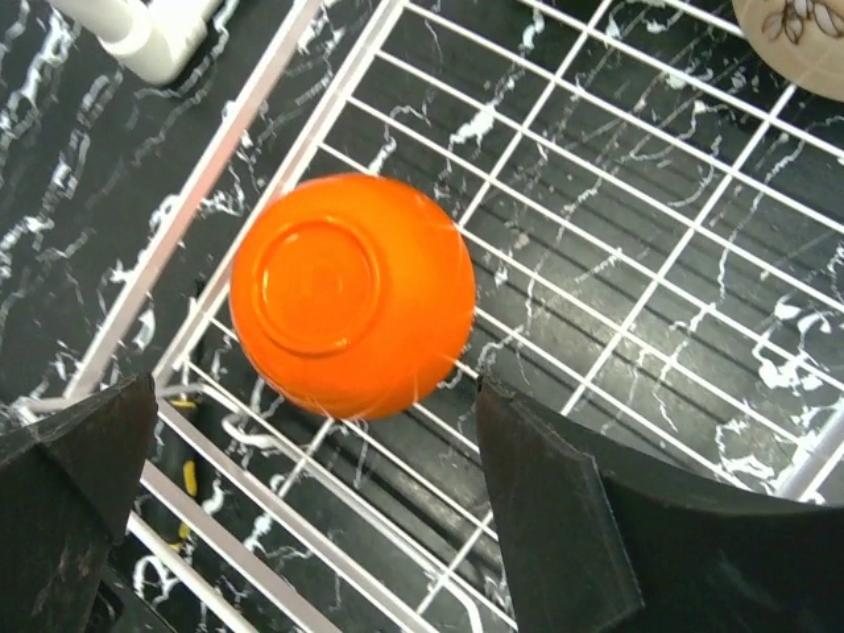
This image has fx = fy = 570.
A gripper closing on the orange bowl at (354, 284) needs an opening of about 10 centimeters.
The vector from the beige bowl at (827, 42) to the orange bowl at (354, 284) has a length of 19 centimeters.
